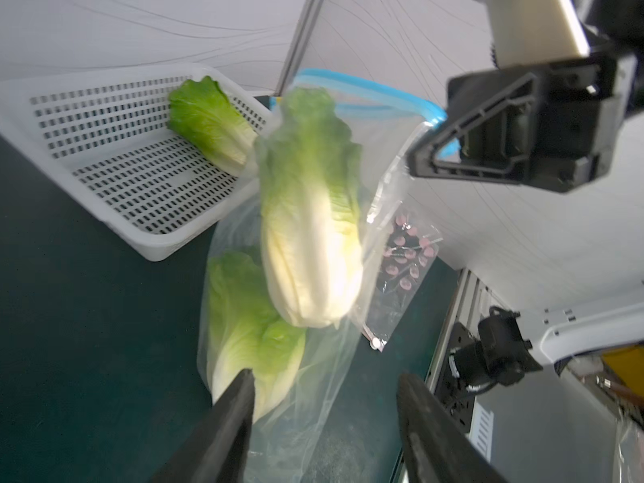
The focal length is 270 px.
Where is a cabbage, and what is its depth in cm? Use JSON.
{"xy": [206, 119], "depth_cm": 45.5}
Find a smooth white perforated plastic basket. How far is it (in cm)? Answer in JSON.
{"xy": [85, 123], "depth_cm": 38.3}
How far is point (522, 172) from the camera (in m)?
0.17
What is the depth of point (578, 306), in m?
0.39
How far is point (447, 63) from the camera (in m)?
0.60
